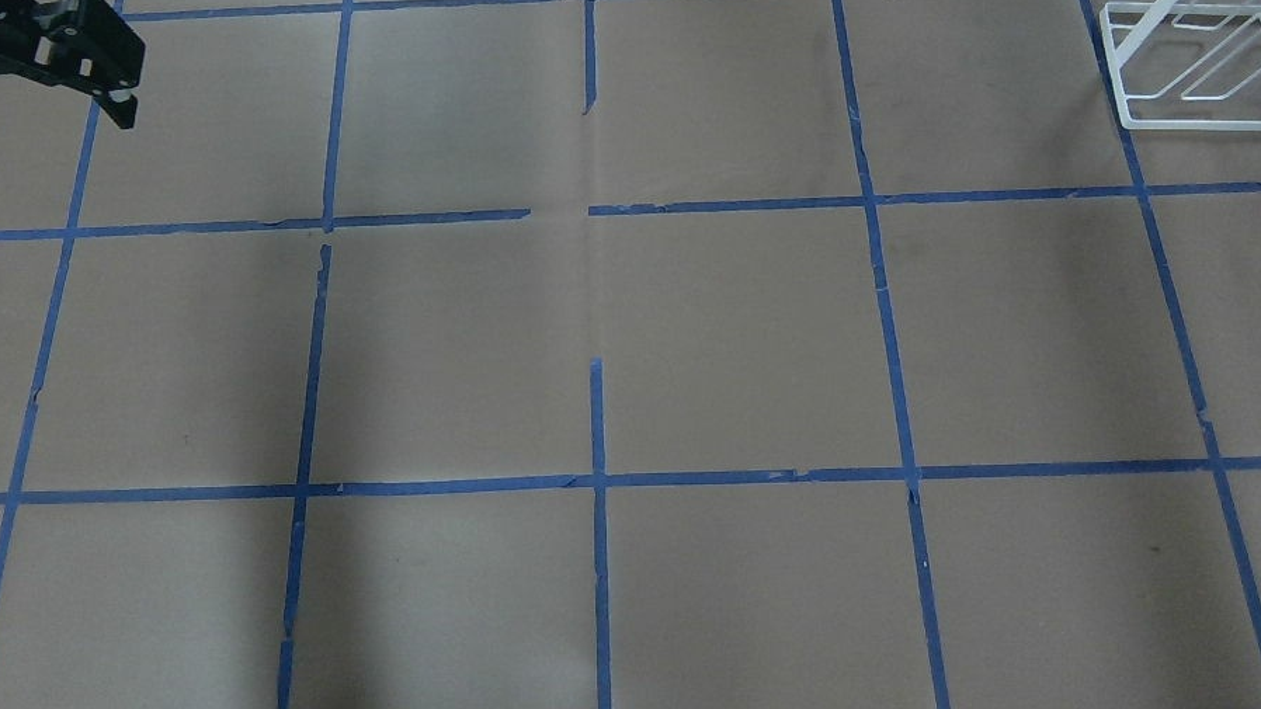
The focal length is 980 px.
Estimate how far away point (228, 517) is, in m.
0.79
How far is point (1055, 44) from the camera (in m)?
0.94
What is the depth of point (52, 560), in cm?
78.1
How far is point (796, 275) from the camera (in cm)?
85.0
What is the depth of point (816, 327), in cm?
83.0
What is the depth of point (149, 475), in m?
0.80
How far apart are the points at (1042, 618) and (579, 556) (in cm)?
34.7
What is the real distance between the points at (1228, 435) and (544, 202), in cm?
58.6
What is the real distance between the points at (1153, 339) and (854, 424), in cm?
26.0
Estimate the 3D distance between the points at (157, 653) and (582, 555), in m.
0.33
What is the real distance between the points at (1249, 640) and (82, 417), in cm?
92.6
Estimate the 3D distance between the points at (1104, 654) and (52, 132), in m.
1.01
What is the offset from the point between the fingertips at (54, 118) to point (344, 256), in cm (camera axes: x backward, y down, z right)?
-28.5, 9.1, 10.9
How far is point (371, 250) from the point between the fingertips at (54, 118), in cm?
33.1
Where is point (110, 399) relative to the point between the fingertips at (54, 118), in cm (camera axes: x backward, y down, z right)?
-24.4, 21.2, -8.1
